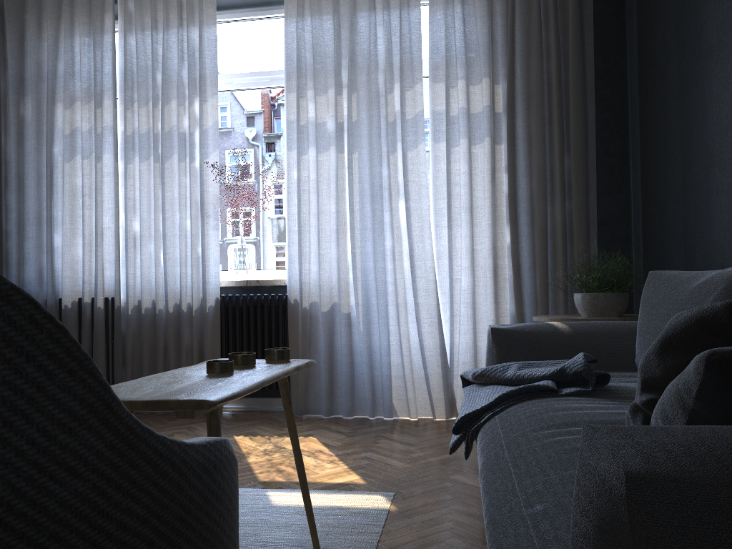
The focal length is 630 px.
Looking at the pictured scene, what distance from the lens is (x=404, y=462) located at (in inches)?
108

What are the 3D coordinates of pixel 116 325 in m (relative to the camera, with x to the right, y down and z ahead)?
(-1.59, 0.26, 4.03)

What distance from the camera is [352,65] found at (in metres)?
3.79

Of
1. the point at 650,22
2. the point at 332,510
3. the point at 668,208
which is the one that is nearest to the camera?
the point at 332,510

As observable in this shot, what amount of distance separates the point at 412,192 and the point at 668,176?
4.44 feet

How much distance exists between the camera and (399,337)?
3.71 meters

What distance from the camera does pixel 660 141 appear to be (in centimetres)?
319

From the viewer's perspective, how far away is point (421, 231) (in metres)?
3.71

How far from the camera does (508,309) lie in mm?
3638

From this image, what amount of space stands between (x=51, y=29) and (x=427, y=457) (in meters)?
3.61

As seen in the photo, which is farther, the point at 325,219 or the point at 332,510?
the point at 325,219

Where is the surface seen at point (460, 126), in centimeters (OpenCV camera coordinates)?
(55, -93, 374)

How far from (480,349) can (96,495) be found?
327 centimetres

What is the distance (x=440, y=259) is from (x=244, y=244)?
128 cm

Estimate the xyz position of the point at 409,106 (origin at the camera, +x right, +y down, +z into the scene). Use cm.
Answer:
(26, -105, 374)

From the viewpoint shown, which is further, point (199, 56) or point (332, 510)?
point (199, 56)

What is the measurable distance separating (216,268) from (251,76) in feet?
4.50

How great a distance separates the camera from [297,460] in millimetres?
1772

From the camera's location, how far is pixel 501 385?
216cm

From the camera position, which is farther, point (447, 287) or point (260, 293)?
point (260, 293)

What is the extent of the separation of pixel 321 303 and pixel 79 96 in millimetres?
2124

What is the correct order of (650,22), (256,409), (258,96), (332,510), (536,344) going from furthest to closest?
(258,96) > (256,409) > (650,22) > (536,344) > (332,510)

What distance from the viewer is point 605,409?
5.36 feet
